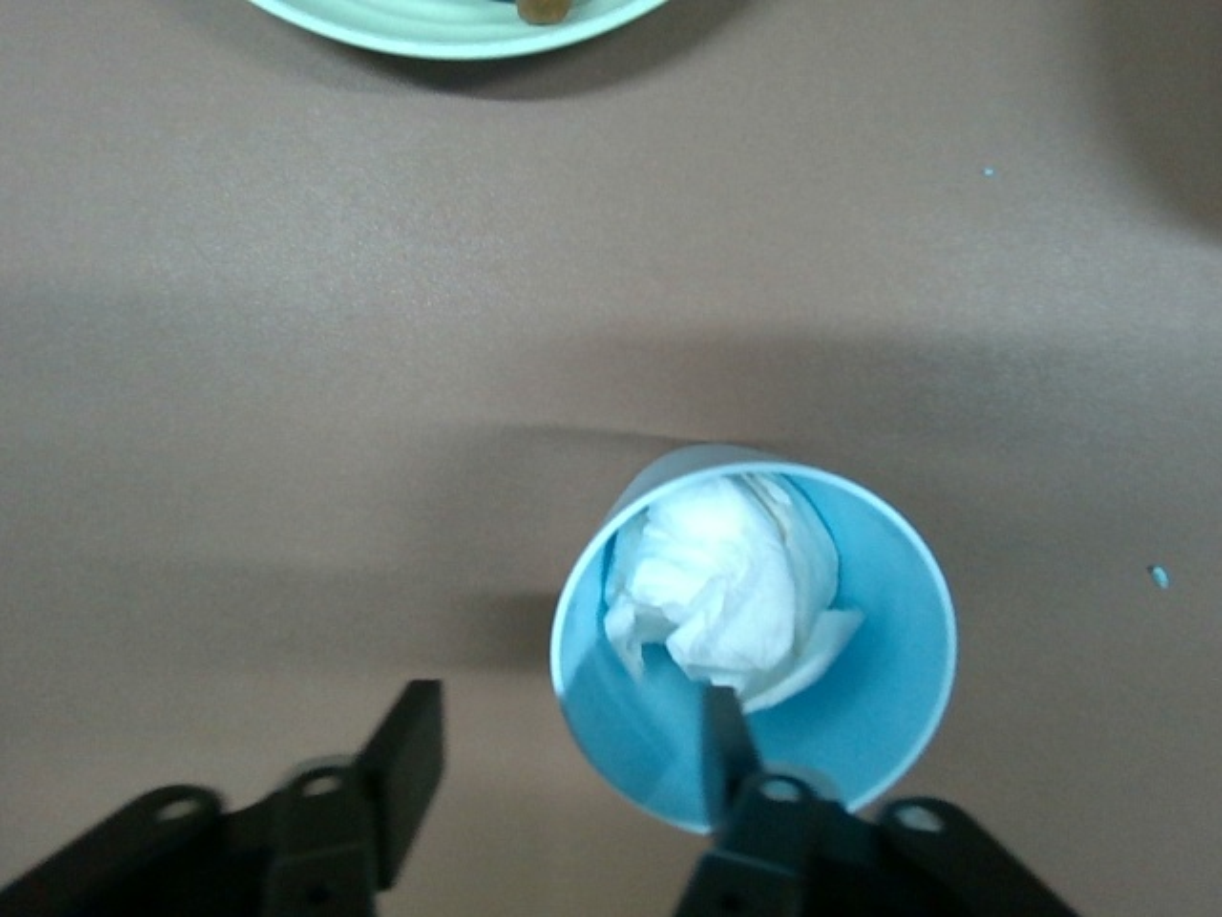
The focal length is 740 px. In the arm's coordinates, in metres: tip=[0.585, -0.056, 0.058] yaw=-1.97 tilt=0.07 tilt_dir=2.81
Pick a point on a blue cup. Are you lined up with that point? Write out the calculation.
Blue cup: at (860, 726)
Where the gripper would land: (582, 636)
Gap right in the picture ≈ 0.062 m
Gap up in the picture ≈ 0.007 m, after correcting for the viewing angle (in raw pixels, the point is below the landing spot)
Picture right, in the arm's axes = (cos(yaw), sin(yaw)) = (cos(-1.97), sin(-1.97)) = (-0.389, -0.921)
Picture up, in the arm's axes = (-sin(yaw), cos(yaw)) = (0.921, -0.389)
Move = gap right × picture right + gap up × picture up = 0.062 × (-0.389, -0.921) + 0.007 × (0.921, -0.389) = (-0.018, -0.060) m
New position = tip + move = (0.585, -0.056) + (-0.018, -0.060) = (0.567, -0.116) m
Distance to move = √((-0.018)² + (-0.060)²) = 0.063 m
Lined up (within 0.02 m)? 0.063 ≥ 0.02, so no
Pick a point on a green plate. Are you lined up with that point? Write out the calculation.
Green plate: at (443, 29)
Where the gripper would land: (582, 636)
Gap right in the picture ≈ -0.029 m
Gap up in the picture ≈ 0.166 m
Picture right, in the arm's axes = (cos(yaw), sin(yaw)) = (cos(-1.97), sin(-1.97)) = (-0.389, -0.921)
Picture up, in the arm's axes = (-sin(yaw), cos(yaw)) = (0.921, -0.389)
Move = gap right × picture right + gap up × picture up = -0.029 × (-0.389, -0.921) + 0.166 × (0.921, -0.389) = (0.164, -0.038) m
New position = tip + move = (0.585, -0.056) + (0.164, -0.038) = (0.749, -0.094) m
Distance to move = √(0.164² + (-0.038)²) = 0.168 m
Lined up (within 0.02 m)? 0.168 ≥ 0.02, so no
